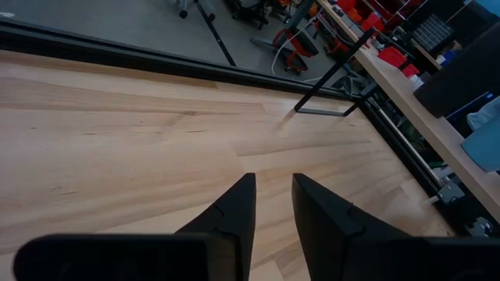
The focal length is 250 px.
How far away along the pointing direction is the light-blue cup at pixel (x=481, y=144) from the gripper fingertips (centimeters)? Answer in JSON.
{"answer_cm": 23.5}
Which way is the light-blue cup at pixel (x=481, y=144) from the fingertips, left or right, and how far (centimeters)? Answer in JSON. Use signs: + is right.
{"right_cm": 31.2}
